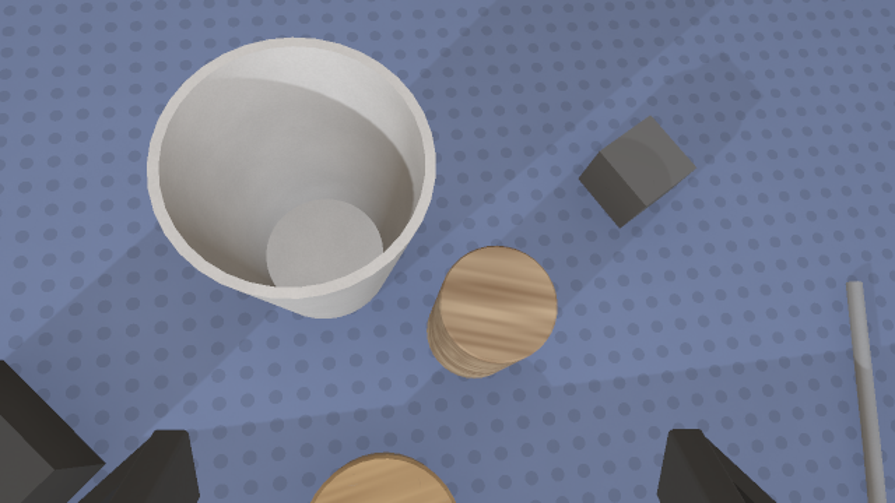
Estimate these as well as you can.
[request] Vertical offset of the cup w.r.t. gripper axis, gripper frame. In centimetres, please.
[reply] 1.5 cm up
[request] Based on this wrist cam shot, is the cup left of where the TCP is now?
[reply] yes
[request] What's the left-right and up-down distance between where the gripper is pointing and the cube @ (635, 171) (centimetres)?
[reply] 8.3 cm to the right, then 1.2 cm up
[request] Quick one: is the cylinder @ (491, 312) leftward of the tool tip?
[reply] no
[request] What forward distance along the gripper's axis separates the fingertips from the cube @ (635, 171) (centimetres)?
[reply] 15.5 cm
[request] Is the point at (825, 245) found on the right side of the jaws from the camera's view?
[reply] yes
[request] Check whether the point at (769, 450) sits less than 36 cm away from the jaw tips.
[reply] yes
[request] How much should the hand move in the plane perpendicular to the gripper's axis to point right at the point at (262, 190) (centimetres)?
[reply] 6.4 cm to the left, then 1.0 cm up
